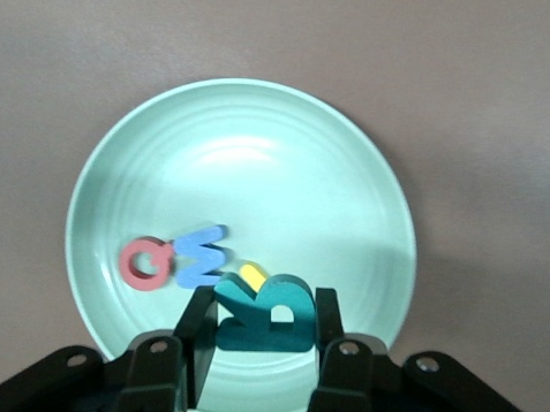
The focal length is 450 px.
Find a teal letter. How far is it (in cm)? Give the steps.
Location: (261, 311)
Edge pixels: (230, 312), (317, 314)
Apparent size = sqrt((317 - 230)^2 + (314 - 312)^2) = 87 px
Real size: about 2.8 cm
Distance = focal length * real size / apparent size = 450 * 2.8 / 87 = 14.5 cm
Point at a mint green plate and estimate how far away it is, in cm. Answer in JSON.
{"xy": [301, 163], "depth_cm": 26.6}
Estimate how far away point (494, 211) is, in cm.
26.5
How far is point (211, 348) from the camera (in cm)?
14.8
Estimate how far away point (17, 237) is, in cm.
29.0
